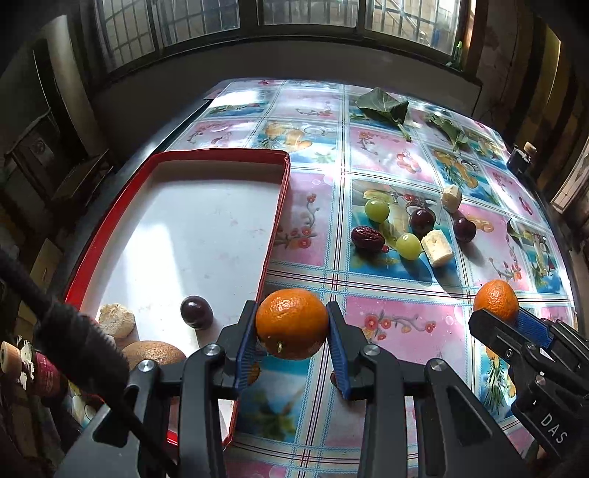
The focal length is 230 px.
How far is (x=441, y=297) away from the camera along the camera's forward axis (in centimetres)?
17.8

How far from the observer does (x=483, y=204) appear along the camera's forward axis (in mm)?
247

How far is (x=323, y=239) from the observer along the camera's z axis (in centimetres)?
21.5

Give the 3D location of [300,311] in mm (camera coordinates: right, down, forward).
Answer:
(4, 28, 97)

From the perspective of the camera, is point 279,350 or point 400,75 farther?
point 400,75

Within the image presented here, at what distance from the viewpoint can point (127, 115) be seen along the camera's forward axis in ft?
3.687

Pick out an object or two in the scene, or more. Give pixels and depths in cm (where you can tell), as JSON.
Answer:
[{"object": "small dark bottle", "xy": [519, 156]}, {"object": "orange mandarin", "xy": [291, 323], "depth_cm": 9.5}, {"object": "red tray", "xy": [274, 228], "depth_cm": 18.3}, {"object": "dark cherry", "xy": [196, 312], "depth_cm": 15.1}, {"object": "red date", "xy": [367, 238], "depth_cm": 19.5}, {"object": "brown fruit", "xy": [154, 352], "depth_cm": 11.9}]

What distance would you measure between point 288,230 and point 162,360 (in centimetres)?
16.1

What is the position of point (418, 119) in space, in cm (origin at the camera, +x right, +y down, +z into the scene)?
(27.5, -28.1, 37.9)

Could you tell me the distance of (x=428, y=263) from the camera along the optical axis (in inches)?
7.81

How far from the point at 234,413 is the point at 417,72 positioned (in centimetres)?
146.7

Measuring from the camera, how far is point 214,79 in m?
1.005

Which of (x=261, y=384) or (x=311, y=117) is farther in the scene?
(x=311, y=117)

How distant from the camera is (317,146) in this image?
30.2 centimetres

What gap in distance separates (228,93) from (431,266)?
0.551 metres

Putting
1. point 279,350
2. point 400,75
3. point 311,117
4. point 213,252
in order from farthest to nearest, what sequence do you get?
point 400,75 → point 311,117 → point 213,252 → point 279,350

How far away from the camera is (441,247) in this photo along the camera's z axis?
0.179 m

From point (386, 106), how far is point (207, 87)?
118.3cm
